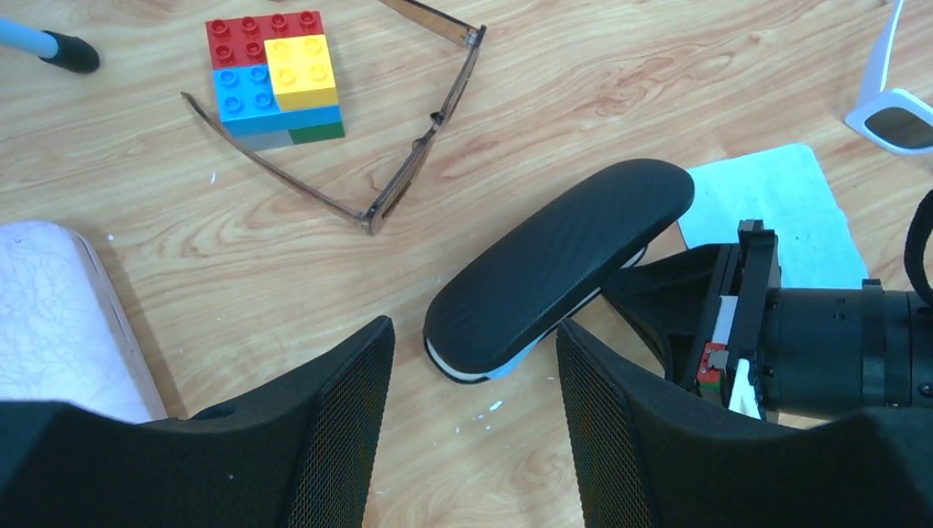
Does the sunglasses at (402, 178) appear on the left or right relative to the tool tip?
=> left
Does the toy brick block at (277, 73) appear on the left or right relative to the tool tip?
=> left
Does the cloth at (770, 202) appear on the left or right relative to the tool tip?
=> right
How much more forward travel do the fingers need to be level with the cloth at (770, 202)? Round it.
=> around 18 centimetres
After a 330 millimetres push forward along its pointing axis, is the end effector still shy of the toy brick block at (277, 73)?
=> no
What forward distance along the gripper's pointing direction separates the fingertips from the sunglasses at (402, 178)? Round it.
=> around 13 centimetres
